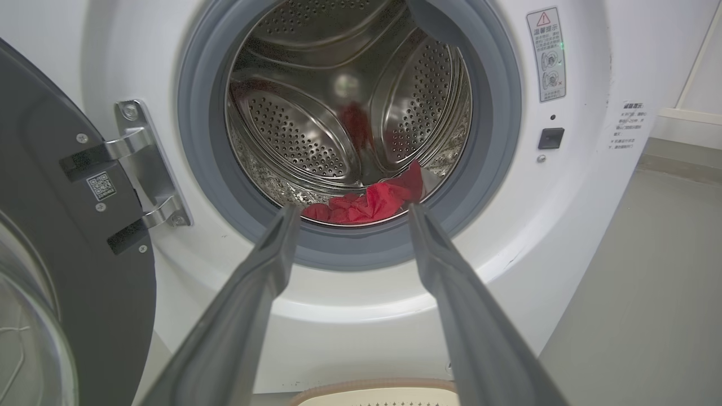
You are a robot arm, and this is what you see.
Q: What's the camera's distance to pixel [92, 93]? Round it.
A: Around 23 cm
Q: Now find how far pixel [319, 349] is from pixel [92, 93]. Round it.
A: Around 42 cm
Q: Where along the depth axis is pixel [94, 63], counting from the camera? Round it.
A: Around 23 cm
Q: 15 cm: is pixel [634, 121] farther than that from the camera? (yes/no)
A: Yes
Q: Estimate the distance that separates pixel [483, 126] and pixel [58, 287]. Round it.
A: Around 40 cm
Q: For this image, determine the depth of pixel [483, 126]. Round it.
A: Around 30 cm
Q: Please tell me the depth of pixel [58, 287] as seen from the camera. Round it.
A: Around 20 cm
